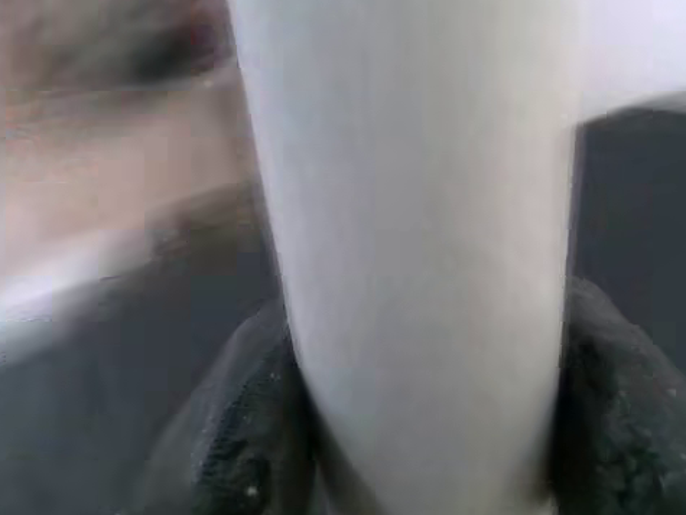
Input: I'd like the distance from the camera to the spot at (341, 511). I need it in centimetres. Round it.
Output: 8 centimetres.
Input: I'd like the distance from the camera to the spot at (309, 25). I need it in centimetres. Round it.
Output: 5 centimetres.
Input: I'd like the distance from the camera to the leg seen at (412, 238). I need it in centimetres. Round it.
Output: 6 centimetres.
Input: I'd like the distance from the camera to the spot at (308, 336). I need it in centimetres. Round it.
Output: 7 centimetres.
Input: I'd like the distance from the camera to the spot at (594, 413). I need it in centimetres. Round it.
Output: 6 centimetres.
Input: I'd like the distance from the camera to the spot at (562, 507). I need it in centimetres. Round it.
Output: 7 centimetres.
